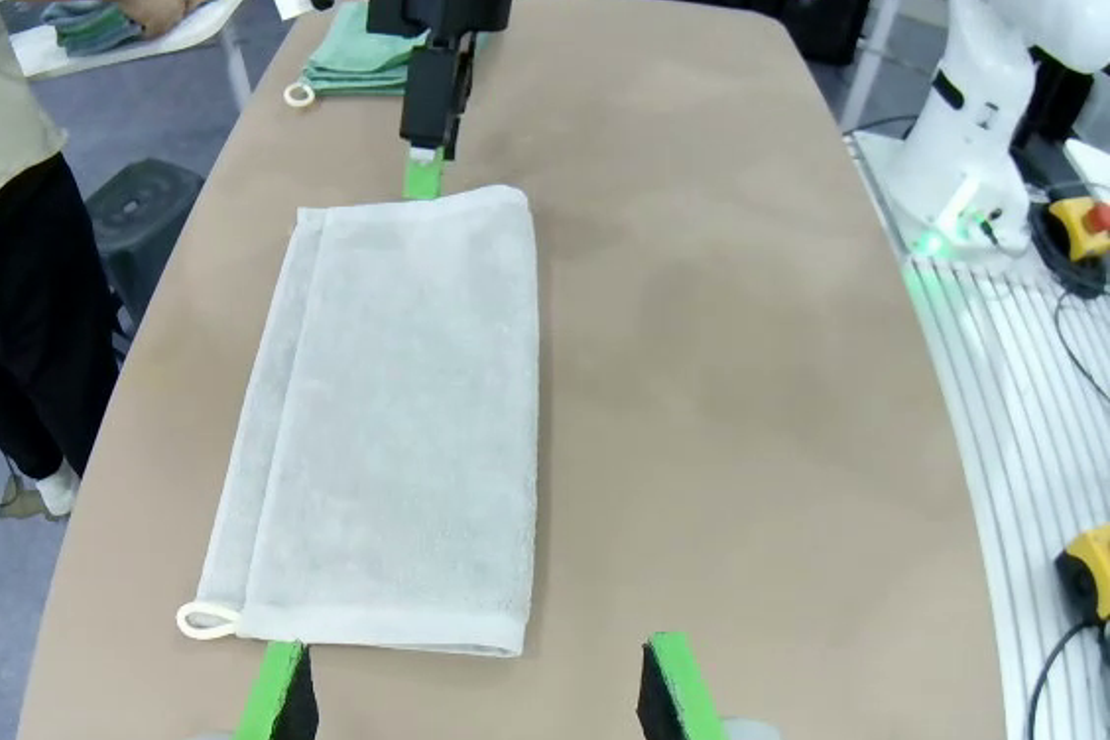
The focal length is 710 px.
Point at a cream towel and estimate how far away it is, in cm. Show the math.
Pixel: (392, 437)
Edges: (242, 405), (539, 423)
Span in pixels = √((539 − 242)² + (423 − 405)²) = 298 px
Actual span ≈ 19.1 cm
Depth = focal length × actual span ÷ span in pixels = 710 × 19.1 ÷ 298 = 45.5 cm
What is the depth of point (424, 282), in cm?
49.1
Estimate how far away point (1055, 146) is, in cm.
205.7
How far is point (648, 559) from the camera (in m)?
0.390
